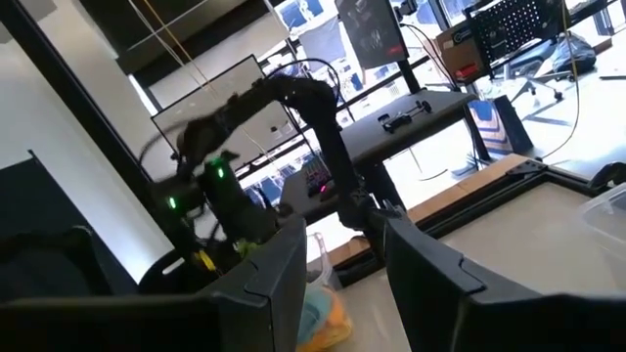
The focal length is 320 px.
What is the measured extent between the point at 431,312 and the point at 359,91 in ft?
11.520

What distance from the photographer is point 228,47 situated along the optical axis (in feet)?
10.832

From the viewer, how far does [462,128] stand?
3044mm

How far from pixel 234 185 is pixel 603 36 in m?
4.072

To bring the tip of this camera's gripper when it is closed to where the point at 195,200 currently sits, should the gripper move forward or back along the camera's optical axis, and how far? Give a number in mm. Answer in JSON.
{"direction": "forward", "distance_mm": 354}

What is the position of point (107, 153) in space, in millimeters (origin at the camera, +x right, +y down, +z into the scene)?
(-403, -47, 598)

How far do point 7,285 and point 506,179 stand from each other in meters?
2.340

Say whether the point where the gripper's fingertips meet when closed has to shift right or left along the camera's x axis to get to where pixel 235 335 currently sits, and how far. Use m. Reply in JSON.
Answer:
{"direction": "left", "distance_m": 0.022}

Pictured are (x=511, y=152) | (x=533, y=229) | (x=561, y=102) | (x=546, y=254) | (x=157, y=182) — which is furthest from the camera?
(x=561, y=102)

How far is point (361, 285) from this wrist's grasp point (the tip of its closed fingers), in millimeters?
623

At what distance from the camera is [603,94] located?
102.98 inches

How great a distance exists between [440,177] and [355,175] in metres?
2.265

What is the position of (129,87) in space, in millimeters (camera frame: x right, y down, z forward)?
(-1916, -911, 3180)

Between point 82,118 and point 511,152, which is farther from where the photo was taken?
point 511,152

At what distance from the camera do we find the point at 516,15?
2148mm

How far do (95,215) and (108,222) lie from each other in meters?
0.126

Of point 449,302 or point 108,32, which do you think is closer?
point 449,302

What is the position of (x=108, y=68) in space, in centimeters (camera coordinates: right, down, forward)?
(-208.4, -107.4, 310.1)

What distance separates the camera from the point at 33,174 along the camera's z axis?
2031 mm

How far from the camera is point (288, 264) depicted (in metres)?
0.072

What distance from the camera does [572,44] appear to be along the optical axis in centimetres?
312.3

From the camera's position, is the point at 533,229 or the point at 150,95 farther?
the point at 150,95

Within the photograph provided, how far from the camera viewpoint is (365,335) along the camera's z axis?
0.555 metres

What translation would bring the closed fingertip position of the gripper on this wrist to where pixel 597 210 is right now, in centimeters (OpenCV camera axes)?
(29.0, 1.7, 23.0)

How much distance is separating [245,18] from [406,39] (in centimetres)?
276.7

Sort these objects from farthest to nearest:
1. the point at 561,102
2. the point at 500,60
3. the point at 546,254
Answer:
the point at 561,102, the point at 500,60, the point at 546,254

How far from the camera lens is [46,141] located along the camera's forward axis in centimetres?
257.6
